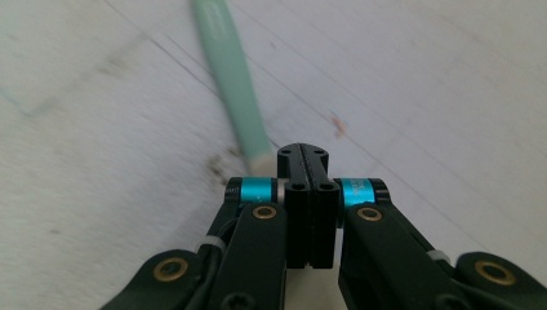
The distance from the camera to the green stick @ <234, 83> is 13.2 cm.
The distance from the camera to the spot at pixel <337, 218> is 7.8 cm.
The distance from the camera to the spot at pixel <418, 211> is 11.7 cm.
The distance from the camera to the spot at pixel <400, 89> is 13.8 cm.
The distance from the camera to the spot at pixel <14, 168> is 11.1 cm.
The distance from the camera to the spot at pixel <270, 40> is 14.3 cm.
